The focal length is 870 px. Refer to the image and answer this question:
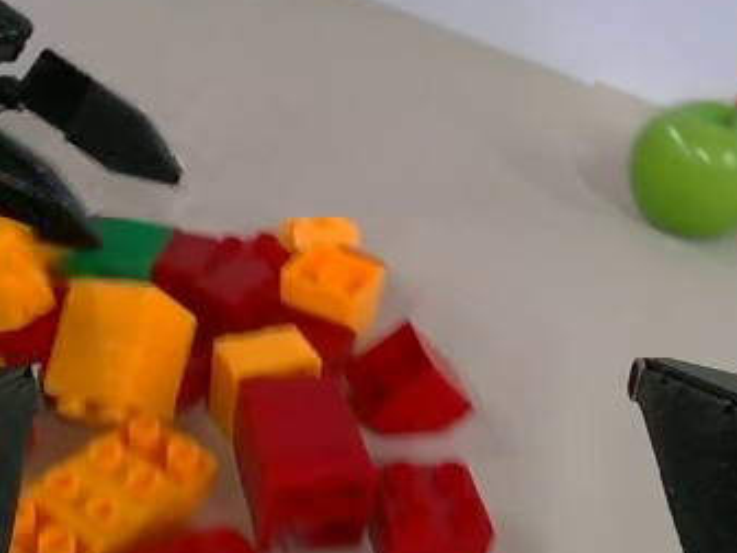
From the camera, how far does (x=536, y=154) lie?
0.554m

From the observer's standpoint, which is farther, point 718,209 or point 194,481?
point 718,209

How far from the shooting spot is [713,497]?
8.7 cm

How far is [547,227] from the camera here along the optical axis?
1.534 ft

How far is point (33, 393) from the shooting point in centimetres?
9.5

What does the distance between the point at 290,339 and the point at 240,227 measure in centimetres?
14.2

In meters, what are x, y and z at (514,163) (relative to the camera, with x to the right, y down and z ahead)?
(0.088, -0.068, 0.538)

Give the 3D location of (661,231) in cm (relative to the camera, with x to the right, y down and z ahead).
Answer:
(15.9, -2.4, 48.3)

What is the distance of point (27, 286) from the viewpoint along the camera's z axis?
0.869 feet

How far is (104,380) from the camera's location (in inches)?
9.94

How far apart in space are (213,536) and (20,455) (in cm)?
13.4

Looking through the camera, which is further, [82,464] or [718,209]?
[718,209]

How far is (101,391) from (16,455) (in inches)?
6.57

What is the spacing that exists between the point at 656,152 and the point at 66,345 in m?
0.335

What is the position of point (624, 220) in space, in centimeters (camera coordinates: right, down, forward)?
(14.0, -3.0, 49.0)

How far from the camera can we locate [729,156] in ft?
1.485

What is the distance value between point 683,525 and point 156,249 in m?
0.251

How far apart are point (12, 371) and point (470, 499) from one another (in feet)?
0.597

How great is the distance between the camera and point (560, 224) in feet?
1.550

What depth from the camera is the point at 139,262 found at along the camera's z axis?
30.6 cm
